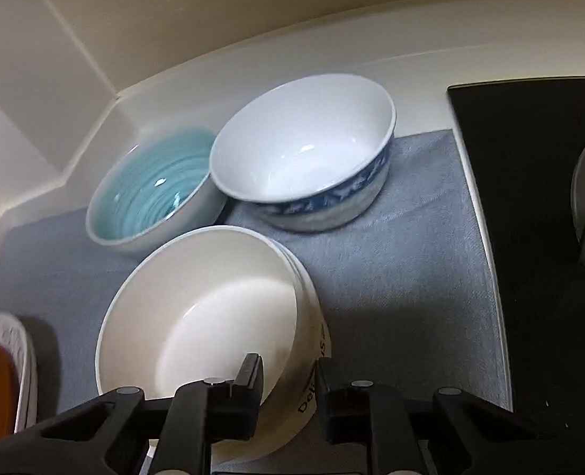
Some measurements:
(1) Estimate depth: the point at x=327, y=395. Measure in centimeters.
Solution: The camera is 9.5 cm from the point at x=327, y=395.
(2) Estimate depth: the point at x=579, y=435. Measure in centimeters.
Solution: 12.8 cm, roughly.
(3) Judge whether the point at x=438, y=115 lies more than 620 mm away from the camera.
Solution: no
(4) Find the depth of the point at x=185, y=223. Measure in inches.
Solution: 9.8 in or so.
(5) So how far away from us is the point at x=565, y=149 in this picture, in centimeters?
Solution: Roughly 22.4 cm.
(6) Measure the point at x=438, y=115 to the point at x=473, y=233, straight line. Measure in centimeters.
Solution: They're about 13.6 cm apart.
